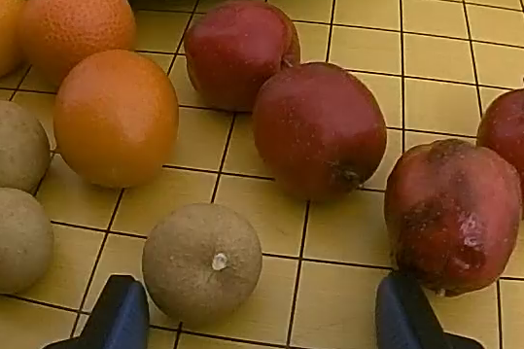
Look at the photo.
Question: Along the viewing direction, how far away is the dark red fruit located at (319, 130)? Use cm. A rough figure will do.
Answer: The depth is 13 centimetres.

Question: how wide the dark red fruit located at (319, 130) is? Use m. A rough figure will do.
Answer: 0.03 metres wide.

